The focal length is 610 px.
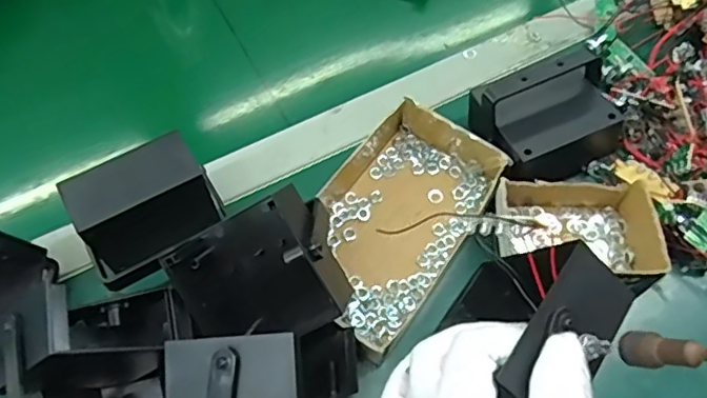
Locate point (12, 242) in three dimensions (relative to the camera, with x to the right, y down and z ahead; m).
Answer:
(-0.218, 0.028, 0.390)

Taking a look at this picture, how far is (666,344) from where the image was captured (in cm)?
23.9

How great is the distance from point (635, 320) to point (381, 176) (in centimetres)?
21.5

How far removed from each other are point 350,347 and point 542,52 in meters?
0.325

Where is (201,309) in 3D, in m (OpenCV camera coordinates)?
(-0.095, 0.068, 0.380)

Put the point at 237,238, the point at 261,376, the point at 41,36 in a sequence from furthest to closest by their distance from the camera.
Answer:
the point at 41,36
the point at 237,238
the point at 261,376

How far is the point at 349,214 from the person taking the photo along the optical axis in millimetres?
464

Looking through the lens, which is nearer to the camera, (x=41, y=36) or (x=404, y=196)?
(x=404, y=196)

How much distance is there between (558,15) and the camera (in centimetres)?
55.5

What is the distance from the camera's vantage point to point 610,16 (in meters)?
0.540

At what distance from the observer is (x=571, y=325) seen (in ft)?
0.878

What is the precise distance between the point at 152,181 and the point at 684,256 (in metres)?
0.382

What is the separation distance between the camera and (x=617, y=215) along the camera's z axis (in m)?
0.459

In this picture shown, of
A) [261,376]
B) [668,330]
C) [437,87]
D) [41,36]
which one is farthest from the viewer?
[41,36]

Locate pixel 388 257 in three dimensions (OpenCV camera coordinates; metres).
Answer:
(0.026, 0.043, 0.449)

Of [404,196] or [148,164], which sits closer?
[148,164]

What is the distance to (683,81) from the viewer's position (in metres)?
0.485

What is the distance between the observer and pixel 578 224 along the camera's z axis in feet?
1.506

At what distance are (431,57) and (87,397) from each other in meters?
0.398

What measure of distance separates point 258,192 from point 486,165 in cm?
17.4

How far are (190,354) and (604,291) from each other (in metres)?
0.213

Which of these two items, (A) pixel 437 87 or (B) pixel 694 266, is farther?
(A) pixel 437 87

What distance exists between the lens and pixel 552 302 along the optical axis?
0.269 metres
